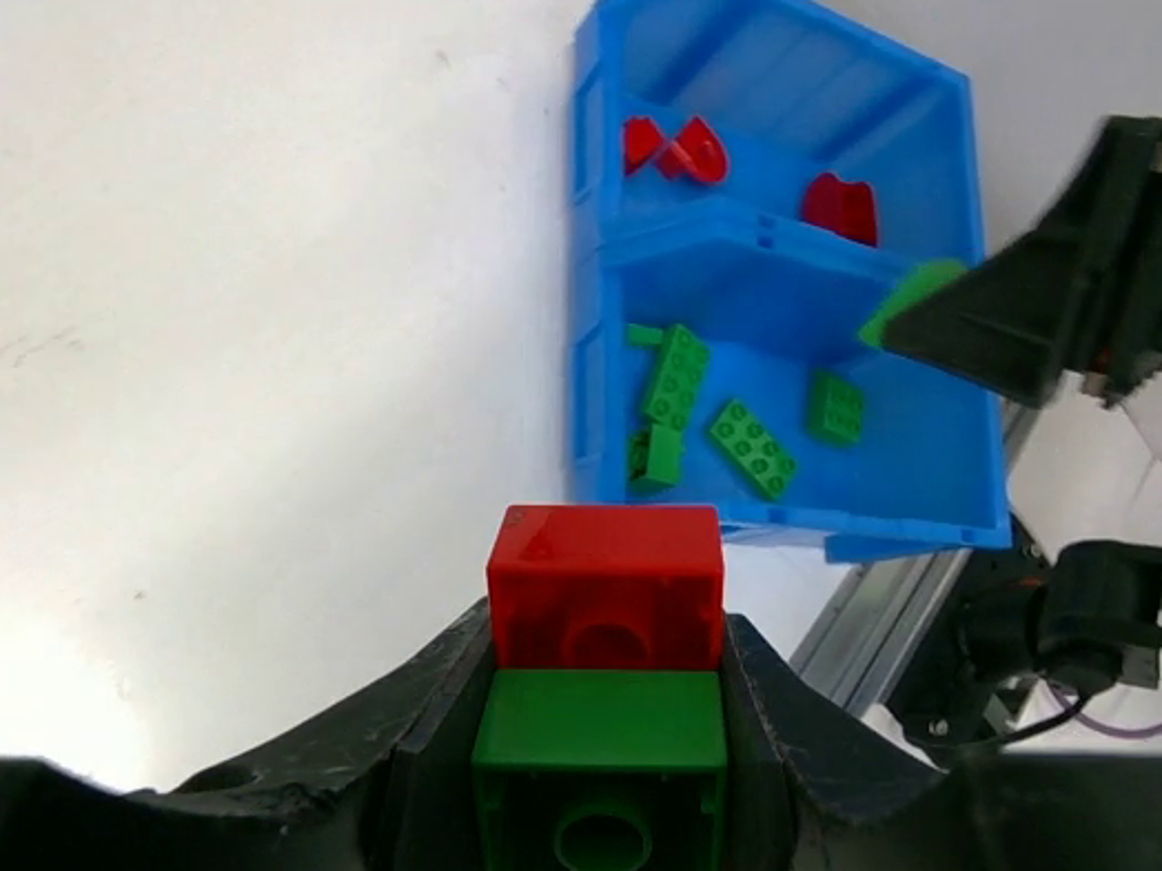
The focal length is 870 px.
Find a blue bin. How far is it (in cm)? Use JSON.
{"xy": [808, 96], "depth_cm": 54.9}
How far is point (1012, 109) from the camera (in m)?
0.653
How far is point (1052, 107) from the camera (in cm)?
63.5
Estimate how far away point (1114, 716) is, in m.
0.698
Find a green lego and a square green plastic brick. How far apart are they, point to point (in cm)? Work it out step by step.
Green lego: pixel (739, 431), depth ≈ 53.7 cm
Square green plastic brick: pixel (599, 763), depth ≈ 10.5 cm
Offset across the image ≈ 10.7 cm
Depth offset = 53.7 - 10.5 = 43.2 cm
Total distance = √(offset across the image² + depth offset²) = √(10.7² + 43.2²) = 44.5 cm
